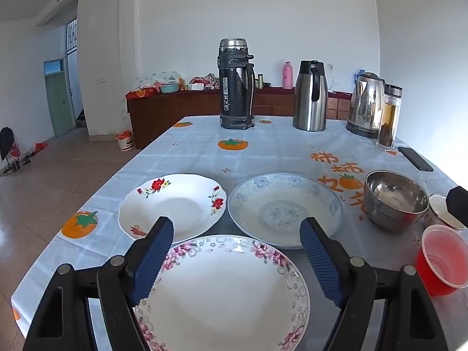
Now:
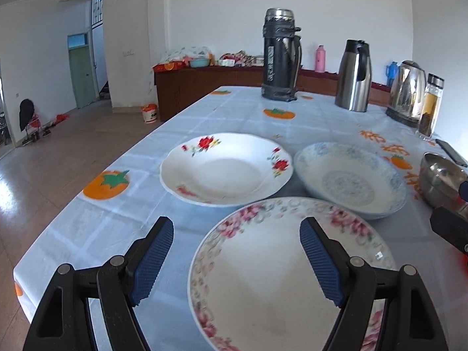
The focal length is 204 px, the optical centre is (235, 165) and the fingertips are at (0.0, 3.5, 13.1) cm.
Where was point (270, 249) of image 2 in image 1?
[201, 278]
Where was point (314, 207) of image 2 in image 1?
[239, 242]
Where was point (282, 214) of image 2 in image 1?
[211, 248]
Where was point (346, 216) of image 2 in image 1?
[267, 249]
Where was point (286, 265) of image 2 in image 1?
[218, 292]
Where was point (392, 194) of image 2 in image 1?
[329, 220]
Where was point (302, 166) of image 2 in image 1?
[238, 202]
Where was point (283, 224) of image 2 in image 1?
[212, 257]
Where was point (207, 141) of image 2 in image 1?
[159, 183]
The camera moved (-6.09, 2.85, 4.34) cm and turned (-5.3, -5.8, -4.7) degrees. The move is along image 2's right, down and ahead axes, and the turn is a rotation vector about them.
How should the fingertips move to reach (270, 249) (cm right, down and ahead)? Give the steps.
Match in image 1: (201, 278)
Lens distortion: too large to triangulate
Depth ~ 17.8 cm
Right of the camera ~ 3.3 cm
Down from the camera ~ 7.9 cm
From the fingertips = (right, down, depth) - fingertips = (3.3, 7.9, 17.8) - (0.0, 3.5, 13.1) = (3.3, 4.4, 4.7) cm
Would closing now pinch that exact spot? no
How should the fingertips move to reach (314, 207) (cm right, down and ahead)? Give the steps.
Match in image 1: (239, 242)
Lens distortion: too large to triangulate
Depth ~ 19.7 cm
Right of the camera ~ 8.2 cm
Down from the camera ~ 4.4 cm
From the fingertips = (right, down, depth) - fingertips = (8.2, 4.4, 19.7) - (0.0, 3.5, 13.1) = (8.2, 0.9, 6.6) cm
Would closing now pinch that exact spot? no
